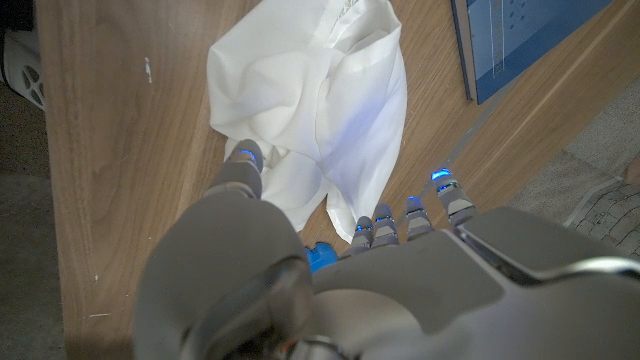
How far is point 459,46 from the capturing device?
257mm

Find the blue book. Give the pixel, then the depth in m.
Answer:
[525,40], 0.257 m

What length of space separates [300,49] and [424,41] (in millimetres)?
151

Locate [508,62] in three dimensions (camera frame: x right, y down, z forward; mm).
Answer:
(225, -142, 266)

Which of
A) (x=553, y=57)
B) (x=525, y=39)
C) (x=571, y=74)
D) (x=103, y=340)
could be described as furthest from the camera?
(x=103, y=340)

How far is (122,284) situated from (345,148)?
357 mm

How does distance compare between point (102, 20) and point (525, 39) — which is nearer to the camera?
point (102, 20)

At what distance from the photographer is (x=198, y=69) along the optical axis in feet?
0.658

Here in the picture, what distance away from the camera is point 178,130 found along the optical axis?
22.4cm

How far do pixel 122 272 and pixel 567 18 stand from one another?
0.626 m

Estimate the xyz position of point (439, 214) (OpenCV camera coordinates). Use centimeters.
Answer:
(24.0, 4.3, 44.8)

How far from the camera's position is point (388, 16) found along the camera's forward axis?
164 mm

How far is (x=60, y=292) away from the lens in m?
0.292

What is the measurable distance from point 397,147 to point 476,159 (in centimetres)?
19.0

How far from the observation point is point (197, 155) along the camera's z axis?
0.799 ft

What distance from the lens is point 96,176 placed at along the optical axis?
22.5 centimetres

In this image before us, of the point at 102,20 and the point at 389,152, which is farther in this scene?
the point at 389,152

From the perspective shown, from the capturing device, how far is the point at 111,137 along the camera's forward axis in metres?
0.210
